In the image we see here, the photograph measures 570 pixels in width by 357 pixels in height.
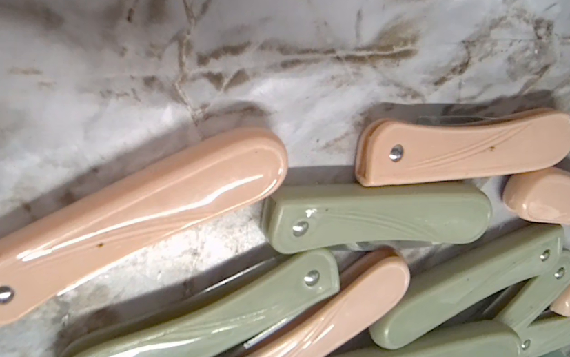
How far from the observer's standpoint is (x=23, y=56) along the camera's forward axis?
105 mm

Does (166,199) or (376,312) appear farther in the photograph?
(376,312)

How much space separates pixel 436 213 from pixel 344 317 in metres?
0.05

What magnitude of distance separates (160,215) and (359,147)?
0.07 m

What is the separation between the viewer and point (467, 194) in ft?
0.62

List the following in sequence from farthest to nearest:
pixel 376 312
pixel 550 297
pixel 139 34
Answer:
pixel 550 297 → pixel 376 312 → pixel 139 34

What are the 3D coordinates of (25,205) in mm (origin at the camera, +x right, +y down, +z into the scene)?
(-72, 7, 120)

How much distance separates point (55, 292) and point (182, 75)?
67 millimetres

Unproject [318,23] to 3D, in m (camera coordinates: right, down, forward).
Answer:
(0.009, -0.044, 0.142)

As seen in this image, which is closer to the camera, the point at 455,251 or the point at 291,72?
the point at 291,72

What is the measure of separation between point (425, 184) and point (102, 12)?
12.7 centimetres

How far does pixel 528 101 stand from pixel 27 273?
0.19 metres

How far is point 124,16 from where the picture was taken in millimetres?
113

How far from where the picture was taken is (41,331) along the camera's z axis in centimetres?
13.8

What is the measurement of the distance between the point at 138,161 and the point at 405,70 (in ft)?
0.31

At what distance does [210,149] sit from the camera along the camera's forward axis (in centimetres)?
13.1

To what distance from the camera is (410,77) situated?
0.550 feet

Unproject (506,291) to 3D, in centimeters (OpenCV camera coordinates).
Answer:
(9.8, 4.6, 23.7)

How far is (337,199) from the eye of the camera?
0.16 m

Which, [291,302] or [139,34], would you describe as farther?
[291,302]

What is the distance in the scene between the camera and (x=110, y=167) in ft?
0.42

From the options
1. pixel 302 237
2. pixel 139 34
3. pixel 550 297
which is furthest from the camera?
pixel 550 297

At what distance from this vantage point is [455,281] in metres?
0.21
